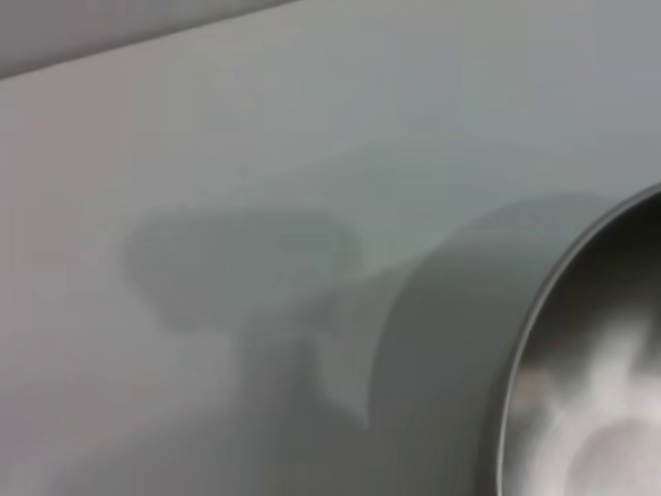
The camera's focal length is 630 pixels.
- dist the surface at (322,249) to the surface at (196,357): 0.074 meters
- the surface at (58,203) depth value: 0.299 meters
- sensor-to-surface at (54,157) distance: 0.308 meters
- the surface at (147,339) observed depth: 0.275 meters
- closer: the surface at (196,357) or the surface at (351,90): The surface at (196,357)
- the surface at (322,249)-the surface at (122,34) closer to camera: The surface at (322,249)
